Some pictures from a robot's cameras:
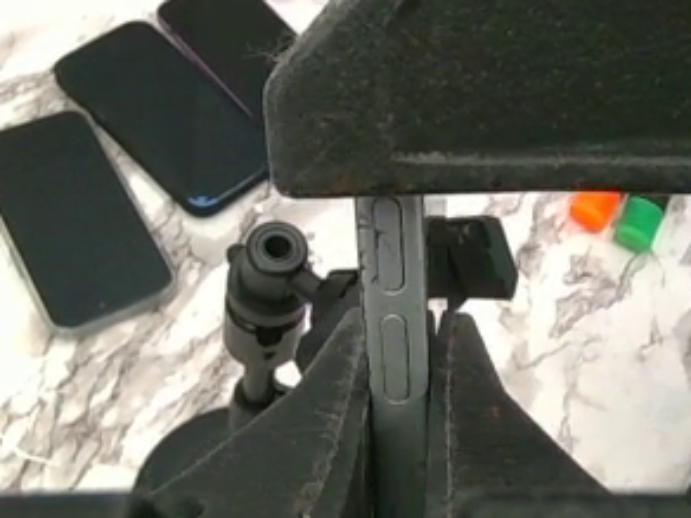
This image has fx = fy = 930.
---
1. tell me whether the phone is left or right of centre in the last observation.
left
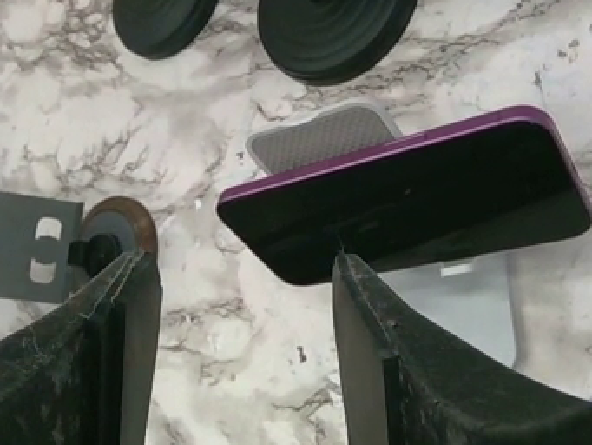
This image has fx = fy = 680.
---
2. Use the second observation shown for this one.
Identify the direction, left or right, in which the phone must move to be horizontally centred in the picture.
left
